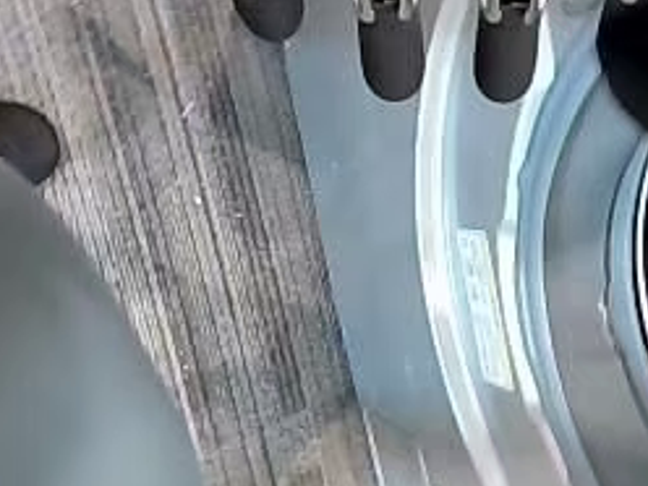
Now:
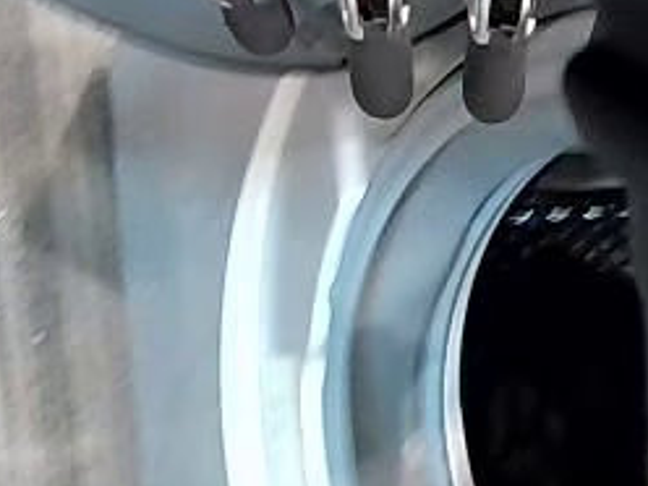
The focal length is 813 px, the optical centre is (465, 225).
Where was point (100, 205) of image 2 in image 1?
[274, 87]
